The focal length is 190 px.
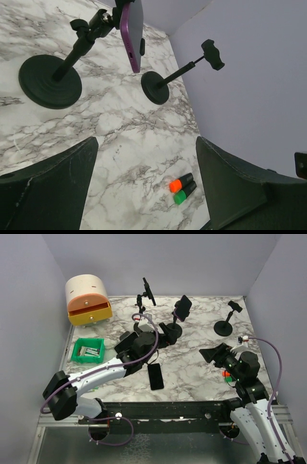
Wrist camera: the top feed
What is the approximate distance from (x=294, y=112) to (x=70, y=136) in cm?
59.5

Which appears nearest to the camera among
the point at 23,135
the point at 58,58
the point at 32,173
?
the point at 32,173

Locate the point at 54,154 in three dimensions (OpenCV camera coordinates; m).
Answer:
(-0.177, 0.066, 0.329)

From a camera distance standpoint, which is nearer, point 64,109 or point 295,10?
point 64,109

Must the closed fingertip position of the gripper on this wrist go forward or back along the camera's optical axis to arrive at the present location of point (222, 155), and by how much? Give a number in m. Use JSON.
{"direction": "back", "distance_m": 0.049}

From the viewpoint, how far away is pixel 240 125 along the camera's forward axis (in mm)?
642

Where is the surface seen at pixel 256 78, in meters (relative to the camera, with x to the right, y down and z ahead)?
(0.328, -0.127, 0.605)

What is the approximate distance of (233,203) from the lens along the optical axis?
0.080 m

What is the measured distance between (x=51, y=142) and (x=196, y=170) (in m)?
0.449

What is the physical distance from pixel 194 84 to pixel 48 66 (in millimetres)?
542

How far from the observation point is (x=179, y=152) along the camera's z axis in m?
0.585

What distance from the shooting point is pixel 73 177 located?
4.18 inches

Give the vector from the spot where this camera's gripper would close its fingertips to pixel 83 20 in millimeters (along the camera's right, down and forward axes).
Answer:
(-102, -165, 132)

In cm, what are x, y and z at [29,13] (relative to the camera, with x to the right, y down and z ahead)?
(-26.1, -21.6, 38.6)

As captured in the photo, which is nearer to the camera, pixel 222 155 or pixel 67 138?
pixel 222 155

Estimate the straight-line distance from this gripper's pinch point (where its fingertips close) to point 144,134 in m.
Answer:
0.357

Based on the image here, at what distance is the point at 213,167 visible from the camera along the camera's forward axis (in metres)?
0.107

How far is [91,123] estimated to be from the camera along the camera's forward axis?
1.320 ft

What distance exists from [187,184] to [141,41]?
1.369ft

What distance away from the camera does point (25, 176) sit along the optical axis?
0.240 feet

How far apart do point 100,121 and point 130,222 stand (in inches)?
8.84

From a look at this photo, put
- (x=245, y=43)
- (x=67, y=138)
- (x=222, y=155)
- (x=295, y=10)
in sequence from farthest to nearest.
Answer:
(x=245, y=43), (x=295, y=10), (x=67, y=138), (x=222, y=155)

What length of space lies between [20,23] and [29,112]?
18.8cm

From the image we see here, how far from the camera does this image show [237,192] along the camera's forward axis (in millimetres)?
77

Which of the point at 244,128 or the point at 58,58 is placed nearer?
the point at 58,58

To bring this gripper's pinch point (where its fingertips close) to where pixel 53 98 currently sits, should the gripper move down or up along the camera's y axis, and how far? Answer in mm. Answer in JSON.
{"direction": "up", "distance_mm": 54}

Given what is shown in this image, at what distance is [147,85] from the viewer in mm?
561
